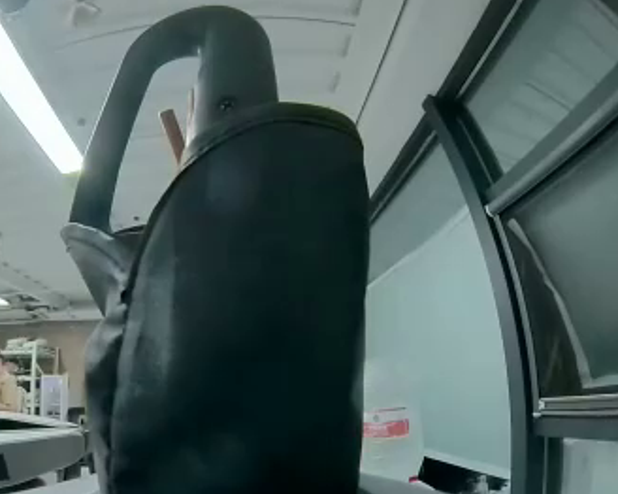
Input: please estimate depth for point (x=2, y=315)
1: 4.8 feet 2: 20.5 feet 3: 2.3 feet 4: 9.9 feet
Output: 4
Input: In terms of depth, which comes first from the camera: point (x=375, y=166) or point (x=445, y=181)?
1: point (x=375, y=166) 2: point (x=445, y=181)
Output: 2
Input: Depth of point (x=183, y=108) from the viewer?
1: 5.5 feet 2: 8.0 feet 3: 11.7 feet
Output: 1
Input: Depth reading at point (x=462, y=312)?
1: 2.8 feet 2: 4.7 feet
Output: 2
